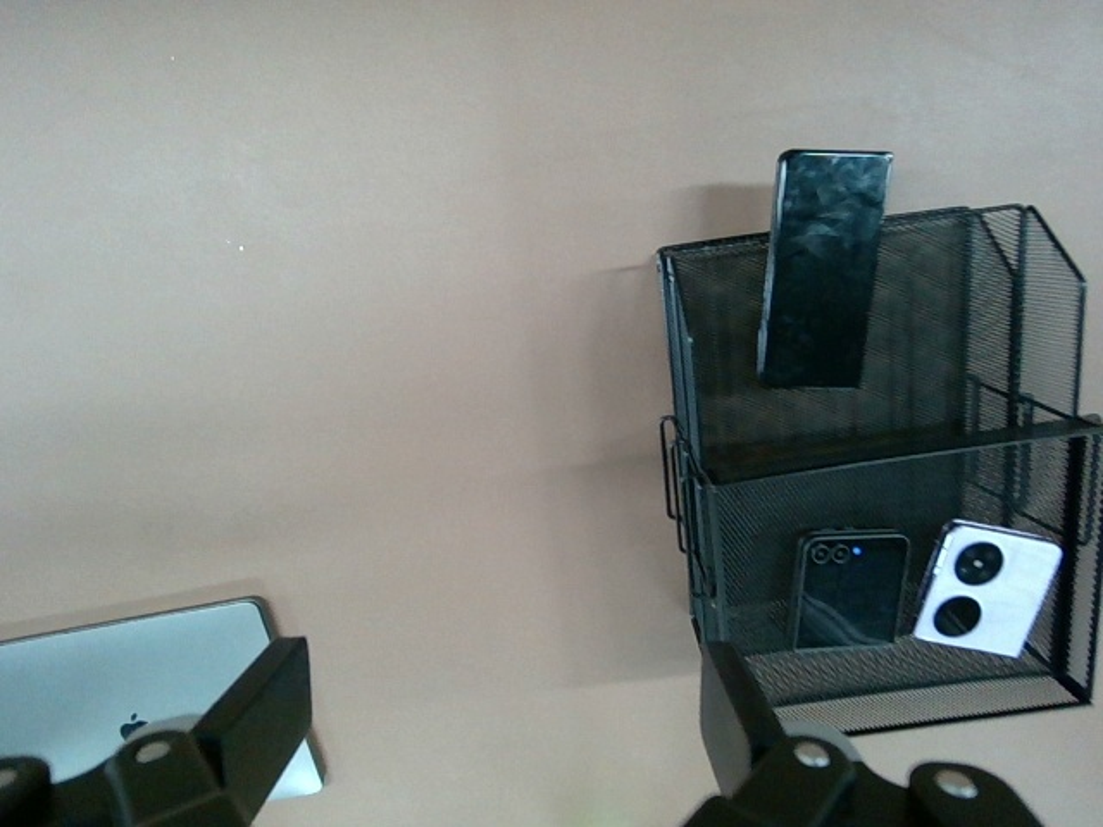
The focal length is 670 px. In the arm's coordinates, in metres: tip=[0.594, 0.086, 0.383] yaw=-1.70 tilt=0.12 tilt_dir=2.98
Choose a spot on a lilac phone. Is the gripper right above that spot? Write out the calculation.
Lilac phone: pixel (981, 590)
Going straight down, the gripper lands at: (538, 379)
Error right in the image ≈ 0.297 m
Error up in the image ≈ -0.124 m
Image right, in the arm's axes = (cos(yaw), sin(yaw)) = (cos(-1.70), sin(-1.70)) = (-0.129, -0.992)
Image up, in the arm's axes = (-sin(yaw), cos(yaw)) = (0.992, -0.129)
Move = error right · image right + error up · image up = 0.297 · (-0.129, -0.992) + (-0.124) · (0.992, -0.129) = (-0.161, -0.279) m
Target = tip + move = (0.594, 0.086) + (-0.161, -0.279) = (0.433, -0.193) m
Length of the move = √((-0.161)² + (-0.279)²) = 0.322 m
Lined up (within 0.02 m)? 0.322 ≥ 0.02, so no
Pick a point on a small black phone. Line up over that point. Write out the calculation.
Small black phone: pixel (850, 590)
Going straight down, the gripper lands at: (538, 379)
Error right in the image ≈ 0.216 m
Error up in the image ≈ -0.130 m
Image right, in the arm's axes = (cos(yaw), sin(yaw)) = (cos(-1.70), sin(-1.70)) = (-0.129, -0.992)
Image up, in the arm's axes = (-sin(yaw), cos(yaw)) = (0.992, -0.129)
Move = error right · image right + error up · image up = 0.216 · (-0.129, -0.992) + (-0.130) · (0.992, -0.129) = (-0.157, -0.198) m
Target = tip + move = (0.594, 0.086) + (-0.157, -0.198) = (0.437, -0.112) m
Length of the move = √((-0.157)² + (-0.198)²) = 0.253 m
Lined up to begin with (within 0.02 m)? 0.253 ≥ 0.02, so no
